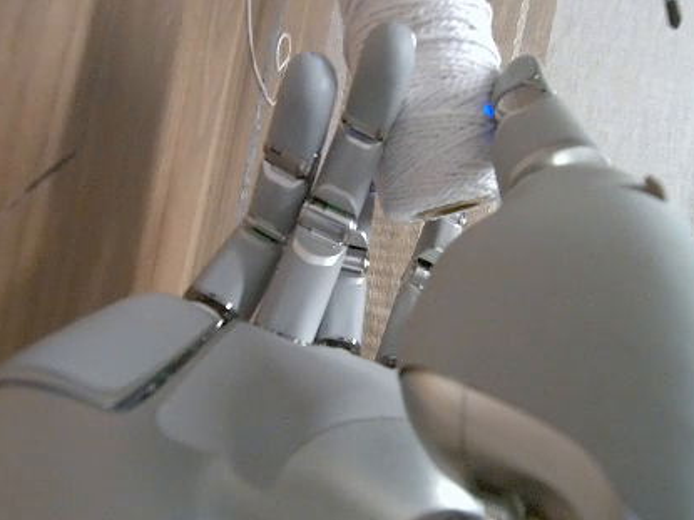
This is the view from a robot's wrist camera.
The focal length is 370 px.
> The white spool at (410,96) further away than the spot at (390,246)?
no
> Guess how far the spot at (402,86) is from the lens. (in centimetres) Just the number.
10.2
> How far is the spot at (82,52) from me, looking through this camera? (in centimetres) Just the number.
12.6
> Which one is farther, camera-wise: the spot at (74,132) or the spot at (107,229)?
spot at (107,229)
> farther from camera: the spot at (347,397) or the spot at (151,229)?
spot at (151,229)
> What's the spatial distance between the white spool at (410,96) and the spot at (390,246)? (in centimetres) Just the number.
46.1
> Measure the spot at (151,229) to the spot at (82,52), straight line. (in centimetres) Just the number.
8.1
